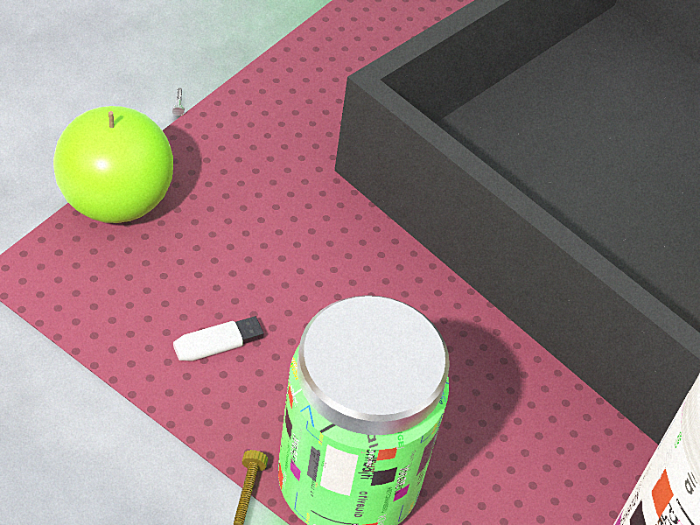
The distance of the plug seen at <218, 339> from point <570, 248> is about 18.3 centimeters.
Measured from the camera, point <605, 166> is 77.7 centimeters away.
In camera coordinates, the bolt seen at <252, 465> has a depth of 62.3 centimeters.
